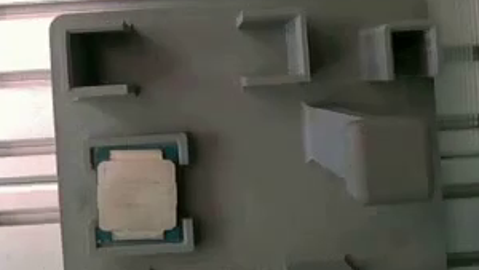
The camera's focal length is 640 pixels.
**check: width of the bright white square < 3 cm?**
no

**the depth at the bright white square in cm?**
35 cm

